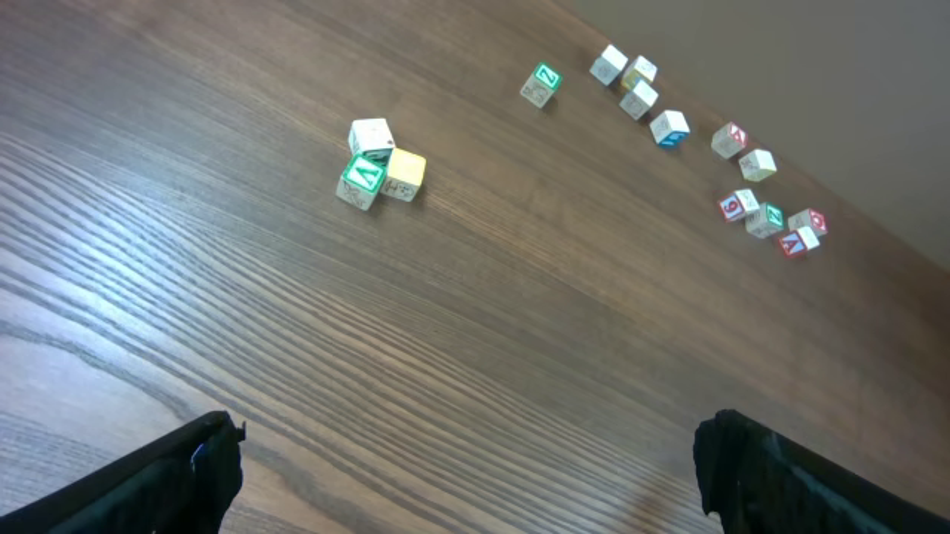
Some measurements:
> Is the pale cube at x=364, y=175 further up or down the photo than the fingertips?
up
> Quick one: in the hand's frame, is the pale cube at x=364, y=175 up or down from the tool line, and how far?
3.3 cm down
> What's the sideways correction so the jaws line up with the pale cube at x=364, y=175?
9.1 cm to the left
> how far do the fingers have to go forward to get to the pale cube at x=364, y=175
31.5 cm
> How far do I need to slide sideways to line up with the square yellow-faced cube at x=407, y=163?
5.9 cm to the left
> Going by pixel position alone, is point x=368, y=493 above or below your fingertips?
below
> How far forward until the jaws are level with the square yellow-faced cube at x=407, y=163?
33.9 cm
